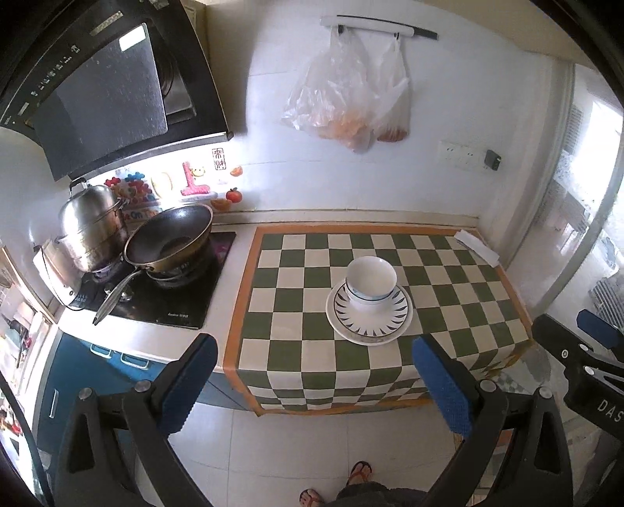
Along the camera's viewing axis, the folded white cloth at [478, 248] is 72.8 cm out.
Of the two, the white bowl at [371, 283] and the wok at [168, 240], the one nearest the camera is the white bowl.
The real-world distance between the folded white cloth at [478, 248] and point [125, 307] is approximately 120.2 cm.
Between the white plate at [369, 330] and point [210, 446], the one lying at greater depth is point [210, 446].
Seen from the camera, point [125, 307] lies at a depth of 56.1 cm.
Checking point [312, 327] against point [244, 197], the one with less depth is point [312, 327].
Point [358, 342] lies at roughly 47.8 cm from the camera.
